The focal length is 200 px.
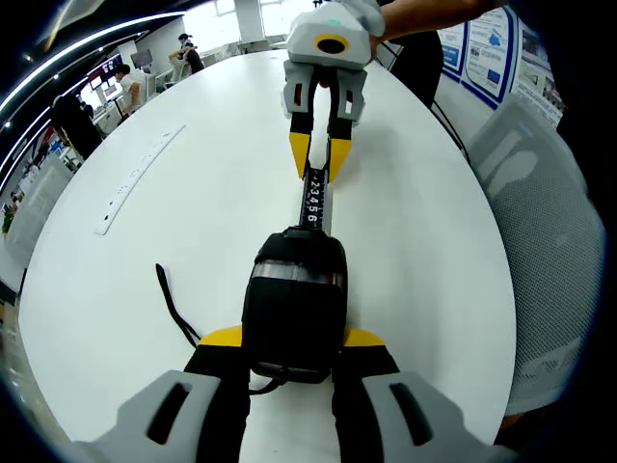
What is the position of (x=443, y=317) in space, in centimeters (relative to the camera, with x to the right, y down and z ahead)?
(13.3, 7.6, 14.5)

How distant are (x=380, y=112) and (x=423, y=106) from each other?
178 mm

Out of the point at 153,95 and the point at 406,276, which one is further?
the point at 153,95

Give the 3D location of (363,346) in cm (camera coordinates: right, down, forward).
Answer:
(3.1, 5.4, 8.6)

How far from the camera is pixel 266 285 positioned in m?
0.083

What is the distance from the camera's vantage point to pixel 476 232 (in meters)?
0.188

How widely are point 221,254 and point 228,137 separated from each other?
0.756 feet

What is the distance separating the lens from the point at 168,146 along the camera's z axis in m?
0.329

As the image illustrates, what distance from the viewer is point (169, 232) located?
0.209 m

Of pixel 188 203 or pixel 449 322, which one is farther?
pixel 188 203

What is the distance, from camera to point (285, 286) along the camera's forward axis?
0.267 feet

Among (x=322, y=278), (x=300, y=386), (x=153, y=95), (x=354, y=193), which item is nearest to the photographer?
(x=322, y=278)

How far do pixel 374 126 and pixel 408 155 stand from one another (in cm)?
9.2

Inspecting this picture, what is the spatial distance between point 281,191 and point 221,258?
0.101 meters

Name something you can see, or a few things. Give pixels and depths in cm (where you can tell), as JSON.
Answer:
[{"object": "case", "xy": [294, 304], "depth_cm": 7.9}, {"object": "grey mesh chair", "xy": [540, 242]}]

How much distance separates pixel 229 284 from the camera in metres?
0.175

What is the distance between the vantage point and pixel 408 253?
0.182m

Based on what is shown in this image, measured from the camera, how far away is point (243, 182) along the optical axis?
0.243 meters
